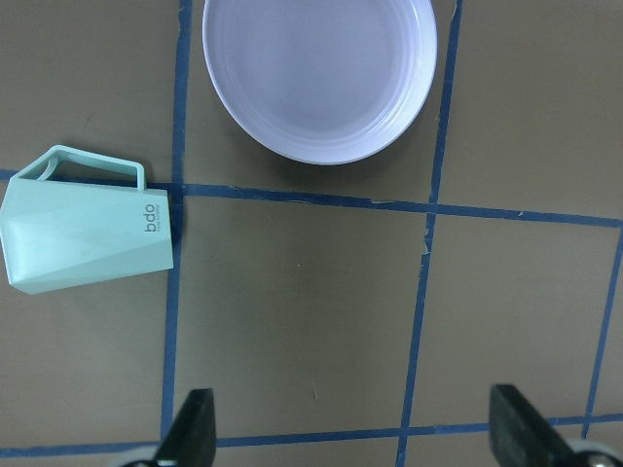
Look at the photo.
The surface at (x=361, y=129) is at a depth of 41.1 cm.
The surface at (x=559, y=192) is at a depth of 48.0 cm.
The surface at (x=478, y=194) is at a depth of 45.9 cm.
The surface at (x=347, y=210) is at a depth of 43.0 cm.
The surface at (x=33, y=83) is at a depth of 35.3 cm.
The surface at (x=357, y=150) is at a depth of 40.0 cm.
